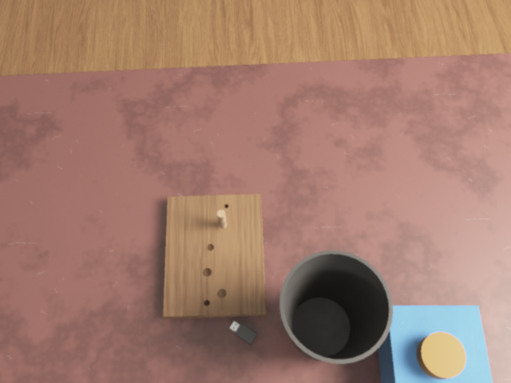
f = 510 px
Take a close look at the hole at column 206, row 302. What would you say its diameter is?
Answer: Approx. 6 mm
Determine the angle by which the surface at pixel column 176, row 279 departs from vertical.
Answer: Approx. 90 degrees
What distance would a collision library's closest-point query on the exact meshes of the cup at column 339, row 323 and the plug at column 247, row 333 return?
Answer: Approx. 29 mm
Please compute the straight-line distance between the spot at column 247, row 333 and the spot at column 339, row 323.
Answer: Approx. 88 mm
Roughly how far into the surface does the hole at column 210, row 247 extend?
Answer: Approx. 4 mm
